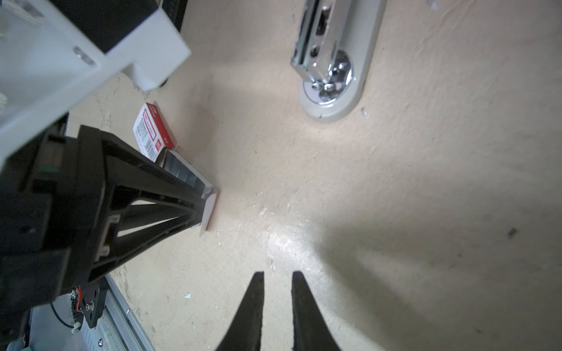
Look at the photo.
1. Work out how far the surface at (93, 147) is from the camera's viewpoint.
0.104 metres
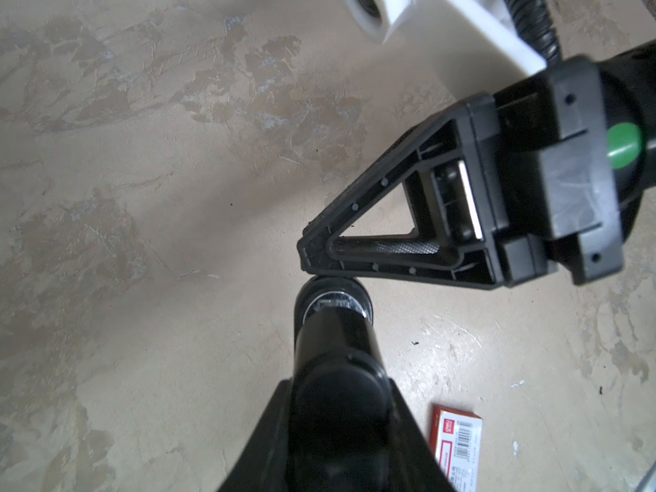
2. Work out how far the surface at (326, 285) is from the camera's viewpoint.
0.124 metres
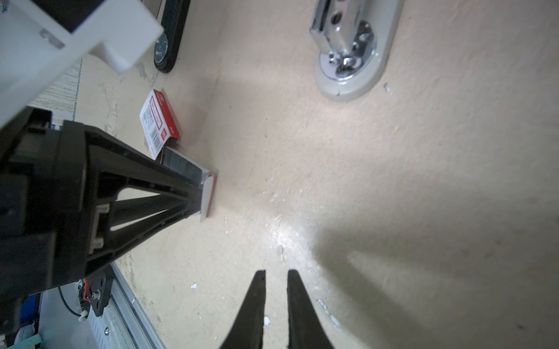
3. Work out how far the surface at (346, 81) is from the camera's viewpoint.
0.102 metres
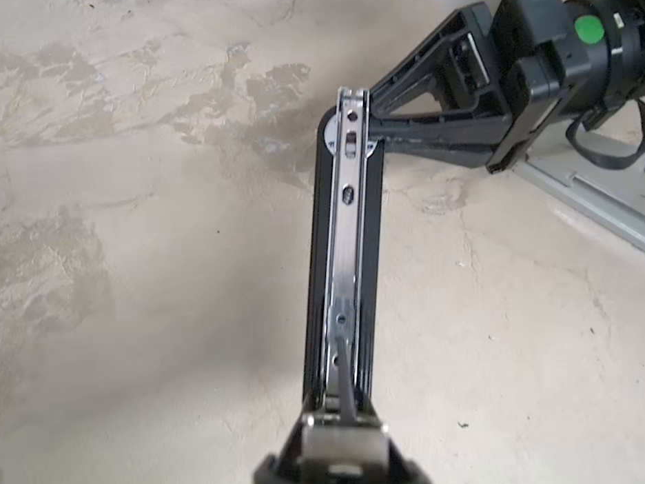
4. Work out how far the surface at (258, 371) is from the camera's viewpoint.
0.277 metres
